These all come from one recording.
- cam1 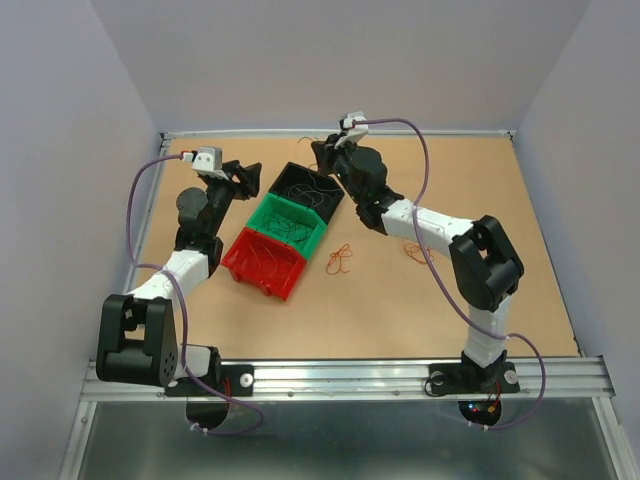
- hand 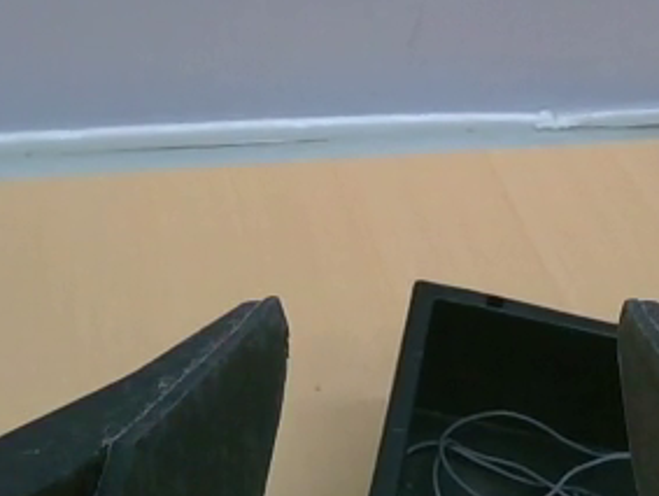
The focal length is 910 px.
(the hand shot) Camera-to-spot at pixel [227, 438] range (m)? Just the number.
0.119
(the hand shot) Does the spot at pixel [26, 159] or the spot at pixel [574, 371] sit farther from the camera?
spot at pixel [26, 159]
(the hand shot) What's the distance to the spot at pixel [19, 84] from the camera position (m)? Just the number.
0.521
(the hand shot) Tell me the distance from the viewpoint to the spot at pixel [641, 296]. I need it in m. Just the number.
0.501
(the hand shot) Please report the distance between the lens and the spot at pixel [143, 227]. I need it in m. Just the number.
0.500
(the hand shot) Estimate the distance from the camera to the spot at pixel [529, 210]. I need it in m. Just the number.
0.540
